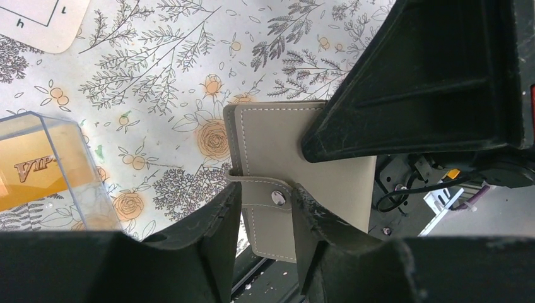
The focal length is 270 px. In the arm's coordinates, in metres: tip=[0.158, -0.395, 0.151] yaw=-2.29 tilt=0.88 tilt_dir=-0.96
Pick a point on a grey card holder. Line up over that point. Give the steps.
Grey card holder: at (268, 125)
Where the gripper would land: (263, 187)
Offset right in the image ~ 0.000 m
Offset up in the image ~ 0.033 m
Image right, in the arm's axes = (cos(yaw), sin(yaw)) = (cos(-2.29), sin(-2.29)) = (-0.659, -0.752)
Image up, in the arm's axes = (-sin(yaw), cos(yaw)) = (0.752, -0.659)
Move = offset right * image right + offset up * image up = 0.000 * (-0.659, -0.752) + 0.033 * (0.752, -0.659) = (0.025, -0.022) m
Goal = tip + move = (0.158, -0.395) + (0.025, -0.022) = (0.183, -0.417) m
Distance to move = sqrt(0.025**2 + (-0.022)**2) = 0.033 m
Lined up before the move (within 0.02 m)? 0.033 >= 0.02, so no
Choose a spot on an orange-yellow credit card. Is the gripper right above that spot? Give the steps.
Orange-yellow credit card: at (32, 180)
Where the gripper would land: (263, 187)
Offset right in the image ~ -0.168 m
Offset up in the image ~ -0.008 m, ignoring height (the point only appears above the landing spot because of the viewpoint)
Image right, in the arm's axes = (cos(yaw), sin(yaw)) = (cos(-2.29), sin(-2.29)) = (-0.659, -0.752)
Image up, in the arm's axes = (-sin(yaw), cos(yaw)) = (0.752, -0.659)
Move = offset right * image right + offset up * image up = -0.168 * (-0.659, -0.752) + (-0.008) * (0.752, -0.659) = (0.105, 0.132) m
Goal = tip + move = (0.158, -0.395) + (0.105, 0.132) = (0.263, -0.263) m
Distance to move = sqrt(0.105**2 + 0.132**2) = 0.169 m
Lined up (within 0.02 m)? 0.169 >= 0.02, so no
